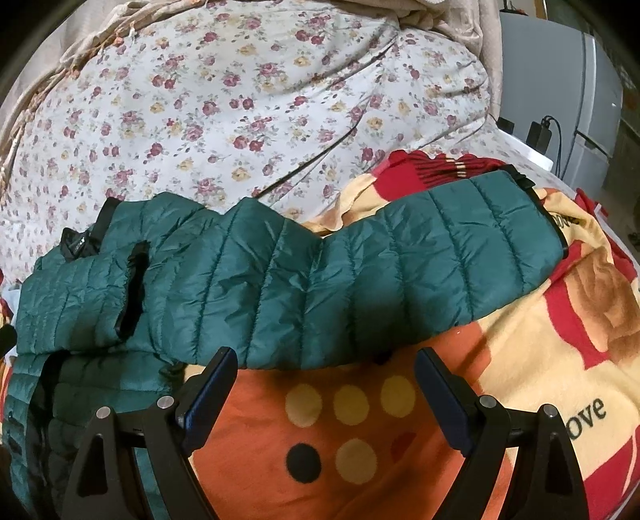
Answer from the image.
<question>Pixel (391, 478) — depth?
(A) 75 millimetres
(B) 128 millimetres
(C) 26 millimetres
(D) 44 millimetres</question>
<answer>B</answer>
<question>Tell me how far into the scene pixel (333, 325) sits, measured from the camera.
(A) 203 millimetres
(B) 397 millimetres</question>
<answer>A</answer>
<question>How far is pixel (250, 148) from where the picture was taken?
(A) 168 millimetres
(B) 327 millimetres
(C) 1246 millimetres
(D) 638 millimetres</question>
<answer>B</answer>
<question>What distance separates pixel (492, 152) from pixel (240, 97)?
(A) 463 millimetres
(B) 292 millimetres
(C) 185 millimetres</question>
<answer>A</answer>
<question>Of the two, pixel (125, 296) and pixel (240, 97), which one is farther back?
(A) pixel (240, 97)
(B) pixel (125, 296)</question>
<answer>A</answer>
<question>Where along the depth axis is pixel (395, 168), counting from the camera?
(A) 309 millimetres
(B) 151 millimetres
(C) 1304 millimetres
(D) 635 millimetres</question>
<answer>A</answer>
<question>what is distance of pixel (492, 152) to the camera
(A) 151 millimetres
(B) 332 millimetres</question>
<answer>B</answer>
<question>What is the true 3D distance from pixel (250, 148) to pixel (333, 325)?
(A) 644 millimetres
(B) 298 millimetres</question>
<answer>B</answer>
